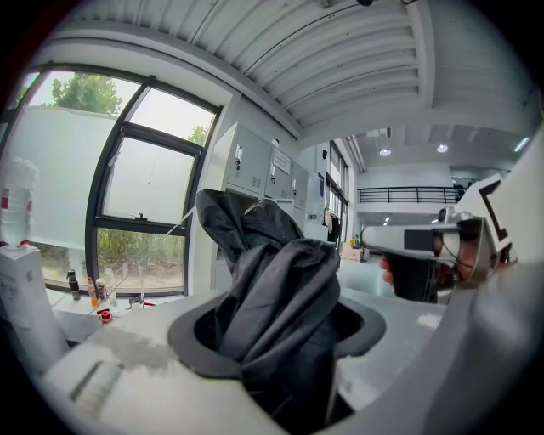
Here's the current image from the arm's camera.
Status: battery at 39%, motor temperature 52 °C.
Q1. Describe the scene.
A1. A wide-angle view shows dark fabric bunched up in a dark-rimmed opening on a pale surface. Large black-framed windows are on the left, with grey cabinets behind the fabric. The room has a high white ceiling and a railed upper level in the background.

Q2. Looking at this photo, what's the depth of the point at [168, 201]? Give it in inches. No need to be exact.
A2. approx. 39 inches

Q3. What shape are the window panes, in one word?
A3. Rectangular

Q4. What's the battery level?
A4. The battery is at 39%.

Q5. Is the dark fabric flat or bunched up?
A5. Bunched up

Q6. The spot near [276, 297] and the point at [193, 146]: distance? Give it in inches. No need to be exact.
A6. approx. 59 inches

